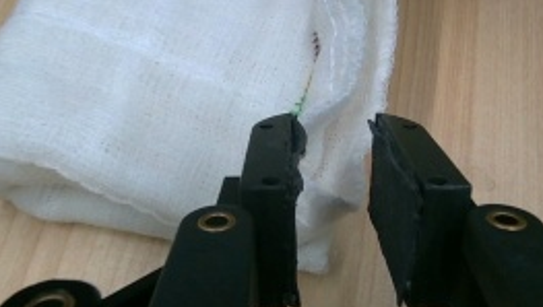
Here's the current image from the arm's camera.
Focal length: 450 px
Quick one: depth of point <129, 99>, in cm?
13.3 cm.
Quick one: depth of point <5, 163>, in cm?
12.6 cm.
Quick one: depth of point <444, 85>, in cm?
16.0 cm.
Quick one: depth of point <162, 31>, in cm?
14.5 cm.
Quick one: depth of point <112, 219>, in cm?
14.2 cm.
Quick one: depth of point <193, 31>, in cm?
14.7 cm.
